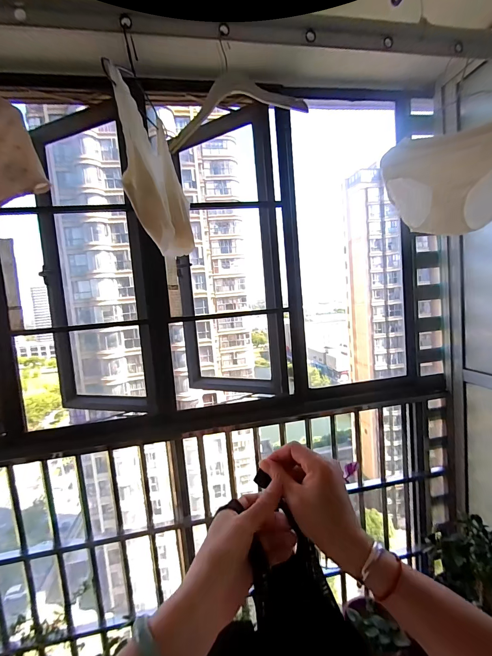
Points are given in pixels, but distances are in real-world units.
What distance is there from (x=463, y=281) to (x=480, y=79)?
66.4 centimetres

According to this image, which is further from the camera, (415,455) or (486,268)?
(415,455)

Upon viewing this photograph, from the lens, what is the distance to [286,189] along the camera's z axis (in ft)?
3.66

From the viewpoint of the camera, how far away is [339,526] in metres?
0.30

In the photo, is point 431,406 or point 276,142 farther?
point 431,406

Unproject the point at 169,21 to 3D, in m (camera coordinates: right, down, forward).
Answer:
(-0.147, -0.591, 0.586)

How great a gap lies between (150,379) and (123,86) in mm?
877

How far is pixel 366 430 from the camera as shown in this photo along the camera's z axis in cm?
121.9

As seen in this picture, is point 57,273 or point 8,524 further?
point 57,273

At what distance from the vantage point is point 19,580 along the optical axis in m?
1.05

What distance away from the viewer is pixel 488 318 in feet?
3.57

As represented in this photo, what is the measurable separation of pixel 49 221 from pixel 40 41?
732 mm

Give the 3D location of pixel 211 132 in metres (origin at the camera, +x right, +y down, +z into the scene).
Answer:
(-0.138, -0.788, 1.227)

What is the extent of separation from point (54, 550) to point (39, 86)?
1.56 meters

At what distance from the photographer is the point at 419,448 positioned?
1.29 metres

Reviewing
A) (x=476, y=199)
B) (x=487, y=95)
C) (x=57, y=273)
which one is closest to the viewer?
(x=476, y=199)

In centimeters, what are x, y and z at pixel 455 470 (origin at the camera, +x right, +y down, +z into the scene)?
(86.5, 58.9, 125.7)

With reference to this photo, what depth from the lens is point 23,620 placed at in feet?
3.45

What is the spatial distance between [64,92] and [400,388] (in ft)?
5.45

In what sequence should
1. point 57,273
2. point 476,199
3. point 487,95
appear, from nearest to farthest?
point 476,199 → point 487,95 → point 57,273

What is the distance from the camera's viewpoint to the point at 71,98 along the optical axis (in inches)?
41.72

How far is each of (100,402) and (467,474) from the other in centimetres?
154.0

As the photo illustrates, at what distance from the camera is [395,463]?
125.6 cm
